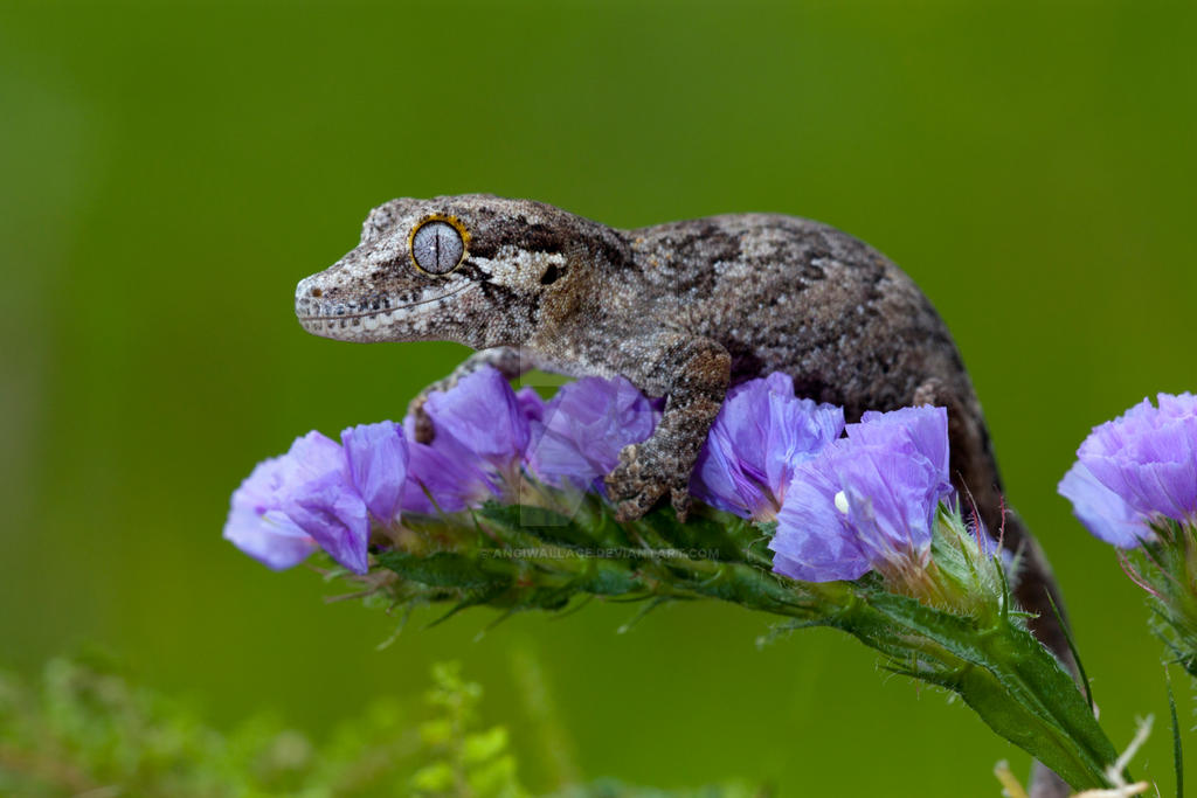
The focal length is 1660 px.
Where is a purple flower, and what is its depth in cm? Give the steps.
Location: (865, 498)
Edge pixels: (784, 575), (947, 421)
Size in the image = √((947 - 784)² + (575 - 421)²) = 224 px
Real size ≈ 1.3 cm
Depth = focal length × real size / size in the image = 1660 × 1.3 / 224 = 9.6 cm
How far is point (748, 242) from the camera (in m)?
0.122
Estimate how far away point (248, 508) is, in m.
0.117
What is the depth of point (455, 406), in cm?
11.1
